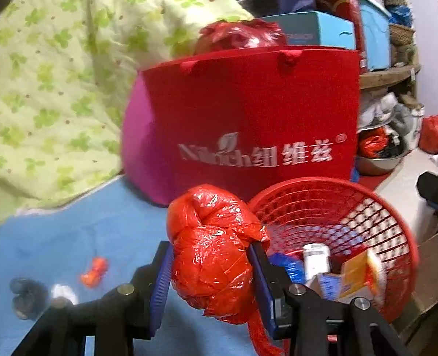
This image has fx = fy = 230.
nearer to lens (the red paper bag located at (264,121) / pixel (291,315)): pixel (291,315)
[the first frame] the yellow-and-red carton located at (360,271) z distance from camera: 212mm
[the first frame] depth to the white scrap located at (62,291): 306mm
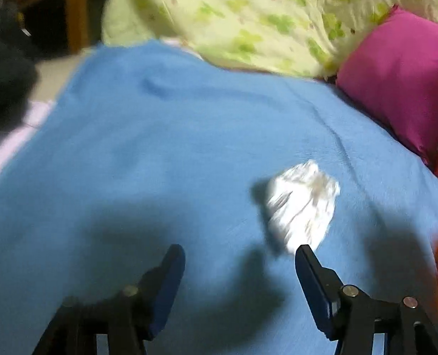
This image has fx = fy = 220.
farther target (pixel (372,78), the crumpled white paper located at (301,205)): pixel (372,78)
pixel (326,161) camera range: 234mm
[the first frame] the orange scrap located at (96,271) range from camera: 364mm
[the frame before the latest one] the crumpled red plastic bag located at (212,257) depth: 101mm
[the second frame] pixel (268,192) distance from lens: 167mm
